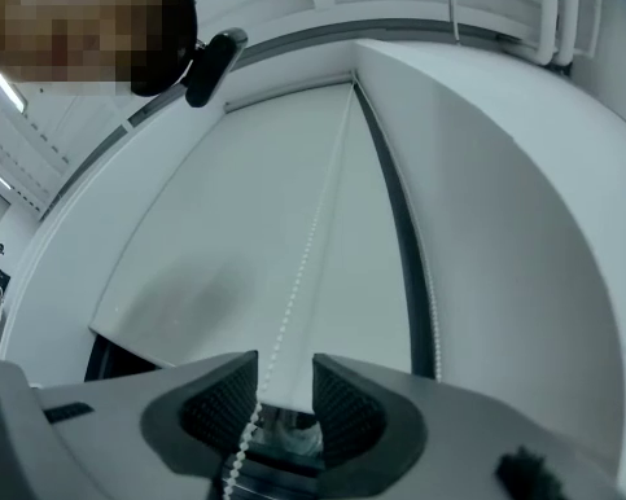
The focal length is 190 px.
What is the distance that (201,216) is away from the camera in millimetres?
431

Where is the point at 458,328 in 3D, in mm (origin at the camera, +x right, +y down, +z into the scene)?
(152, 79, 174)

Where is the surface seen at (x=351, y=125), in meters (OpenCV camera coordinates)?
(0.128, -0.387, 0.554)

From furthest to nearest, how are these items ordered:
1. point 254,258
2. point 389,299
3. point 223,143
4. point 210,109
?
1. point 210,109
2. point 223,143
3. point 254,258
4. point 389,299

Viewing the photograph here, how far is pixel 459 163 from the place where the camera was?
0.163m

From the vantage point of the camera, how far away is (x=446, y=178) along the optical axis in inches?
7.73

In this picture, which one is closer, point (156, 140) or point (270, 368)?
point (270, 368)

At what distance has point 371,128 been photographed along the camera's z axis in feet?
1.751

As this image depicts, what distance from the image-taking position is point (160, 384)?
0.050m

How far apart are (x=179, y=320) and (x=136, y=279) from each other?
0.217 meters

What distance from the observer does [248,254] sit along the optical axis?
13.29 inches

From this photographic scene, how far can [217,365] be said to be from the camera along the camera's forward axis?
76mm

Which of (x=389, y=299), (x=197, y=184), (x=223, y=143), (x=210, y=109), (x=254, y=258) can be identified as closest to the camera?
(x=389, y=299)

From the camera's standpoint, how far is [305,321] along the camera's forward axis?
0.839ft

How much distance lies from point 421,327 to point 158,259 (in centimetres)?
53.9

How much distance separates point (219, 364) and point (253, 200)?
1.292 ft

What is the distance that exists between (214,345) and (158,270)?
0.251m

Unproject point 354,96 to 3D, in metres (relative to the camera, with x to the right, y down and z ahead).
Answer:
(0.189, -0.645, 0.711)

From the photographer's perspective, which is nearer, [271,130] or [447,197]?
[447,197]

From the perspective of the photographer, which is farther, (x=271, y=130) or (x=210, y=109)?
(x=210, y=109)

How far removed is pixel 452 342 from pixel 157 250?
1.946 ft

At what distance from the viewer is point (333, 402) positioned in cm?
8.0

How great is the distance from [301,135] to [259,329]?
1.854 ft
